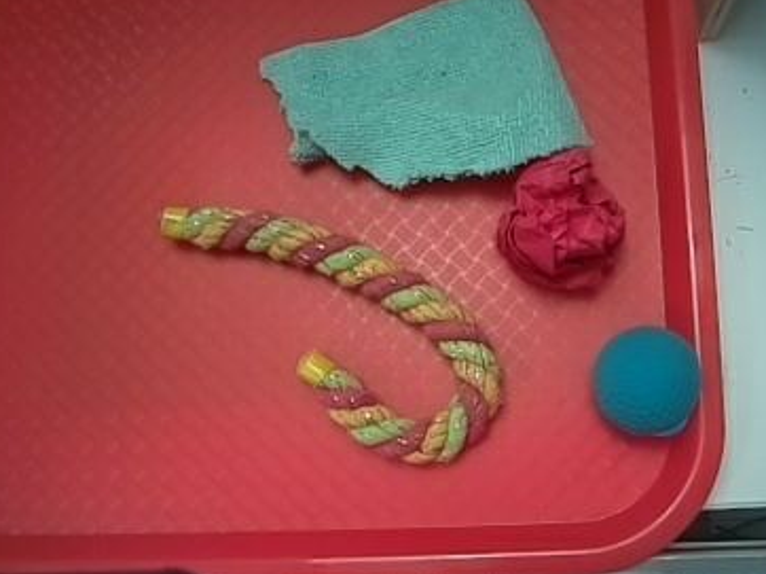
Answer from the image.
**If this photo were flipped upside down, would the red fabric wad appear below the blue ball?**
Yes.

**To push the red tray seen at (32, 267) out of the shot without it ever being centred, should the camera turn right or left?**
Right.

